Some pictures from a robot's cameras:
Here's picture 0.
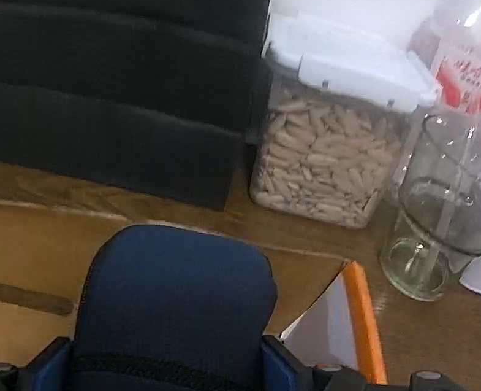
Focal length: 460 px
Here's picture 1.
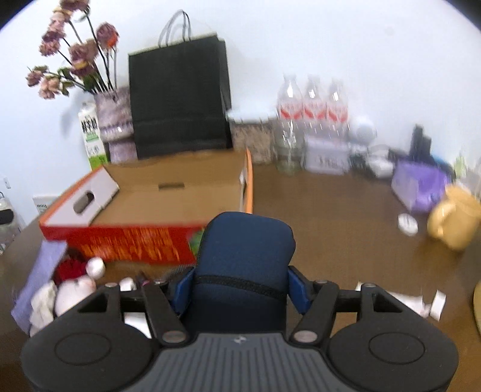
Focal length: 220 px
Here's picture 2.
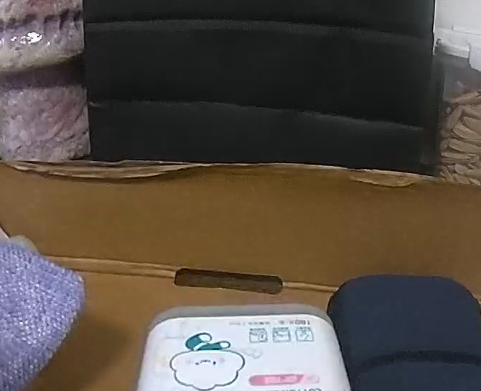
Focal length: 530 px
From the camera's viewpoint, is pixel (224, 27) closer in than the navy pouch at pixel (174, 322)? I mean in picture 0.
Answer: no
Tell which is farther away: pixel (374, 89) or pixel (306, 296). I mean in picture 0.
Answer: pixel (374, 89)
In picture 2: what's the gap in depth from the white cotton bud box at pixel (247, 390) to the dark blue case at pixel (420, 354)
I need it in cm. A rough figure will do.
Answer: 7 cm
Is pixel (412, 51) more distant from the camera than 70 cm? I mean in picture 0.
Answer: no
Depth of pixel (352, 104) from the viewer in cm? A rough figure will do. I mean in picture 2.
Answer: 36 cm
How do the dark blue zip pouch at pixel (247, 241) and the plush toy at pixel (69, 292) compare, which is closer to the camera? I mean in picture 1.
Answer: the dark blue zip pouch
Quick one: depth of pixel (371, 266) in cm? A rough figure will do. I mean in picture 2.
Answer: 27 cm
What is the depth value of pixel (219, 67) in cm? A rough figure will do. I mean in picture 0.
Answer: 28 cm
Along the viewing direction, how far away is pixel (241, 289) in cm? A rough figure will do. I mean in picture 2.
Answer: 28 cm
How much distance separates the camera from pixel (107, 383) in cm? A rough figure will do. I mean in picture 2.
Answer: 22 cm
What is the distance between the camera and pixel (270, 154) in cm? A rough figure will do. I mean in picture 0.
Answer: 32 cm
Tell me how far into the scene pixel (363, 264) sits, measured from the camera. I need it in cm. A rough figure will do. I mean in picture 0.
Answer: 32 cm
